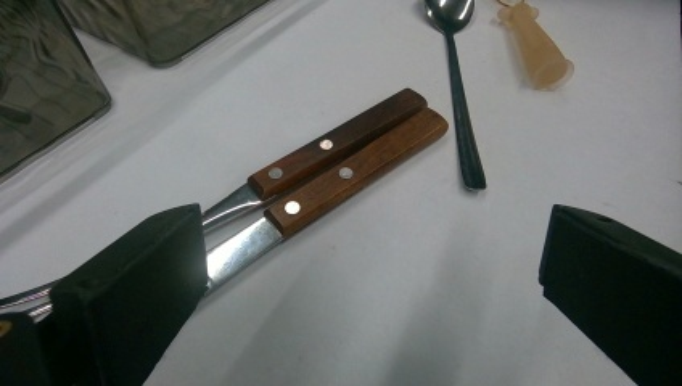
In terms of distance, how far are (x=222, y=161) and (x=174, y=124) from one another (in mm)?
37

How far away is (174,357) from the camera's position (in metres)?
0.112

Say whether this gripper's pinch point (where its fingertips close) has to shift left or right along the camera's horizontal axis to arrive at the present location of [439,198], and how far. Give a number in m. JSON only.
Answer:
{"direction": "right", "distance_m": 0.034}

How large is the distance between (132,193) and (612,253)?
16.2cm

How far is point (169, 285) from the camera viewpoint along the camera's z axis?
0.236 ft

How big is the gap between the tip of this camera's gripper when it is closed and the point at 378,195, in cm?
4.1

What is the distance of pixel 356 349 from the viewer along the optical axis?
0.382 ft

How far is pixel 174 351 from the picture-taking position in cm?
11.3

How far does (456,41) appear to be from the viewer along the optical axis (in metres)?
0.230

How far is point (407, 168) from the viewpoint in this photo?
16.4 cm

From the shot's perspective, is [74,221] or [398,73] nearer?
[74,221]

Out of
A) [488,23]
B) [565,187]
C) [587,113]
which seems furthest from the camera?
[488,23]

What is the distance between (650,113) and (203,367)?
10.09 inches

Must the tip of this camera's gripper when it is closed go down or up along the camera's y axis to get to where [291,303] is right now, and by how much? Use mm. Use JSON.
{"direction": "down", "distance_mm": 32}

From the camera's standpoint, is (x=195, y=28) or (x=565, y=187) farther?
(x=195, y=28)

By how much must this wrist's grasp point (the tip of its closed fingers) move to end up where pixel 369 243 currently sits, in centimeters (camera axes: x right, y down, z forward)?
(0.2, 1.3, 2.6)

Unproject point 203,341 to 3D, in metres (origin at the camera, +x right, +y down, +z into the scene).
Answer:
(-0.046, 0.049, 0.115)

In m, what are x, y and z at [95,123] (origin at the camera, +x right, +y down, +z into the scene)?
(-0.121, -0.034, 0.170)

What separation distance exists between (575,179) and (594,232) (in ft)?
0.383

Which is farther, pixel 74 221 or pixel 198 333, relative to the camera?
pixel 74 221

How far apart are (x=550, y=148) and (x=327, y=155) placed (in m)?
0.115

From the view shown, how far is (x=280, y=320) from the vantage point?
0.121 metres

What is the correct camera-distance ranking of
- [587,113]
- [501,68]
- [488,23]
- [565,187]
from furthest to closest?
[488,23]
[501,68]
[587,113]
[565,187]

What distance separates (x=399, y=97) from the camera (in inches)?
6.96

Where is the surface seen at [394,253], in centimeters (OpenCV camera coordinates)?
(2.1, 2.4, 13.8)

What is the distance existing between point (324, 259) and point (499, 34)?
0.205 meters

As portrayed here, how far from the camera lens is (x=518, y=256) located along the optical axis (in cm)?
14.0
